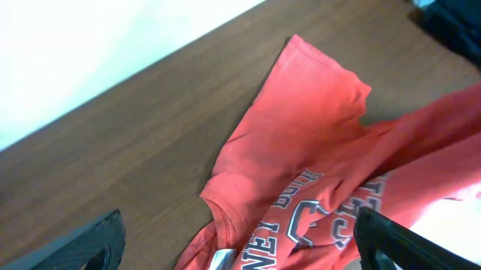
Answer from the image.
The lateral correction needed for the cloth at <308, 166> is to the right.
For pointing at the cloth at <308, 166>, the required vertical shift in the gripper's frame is down.
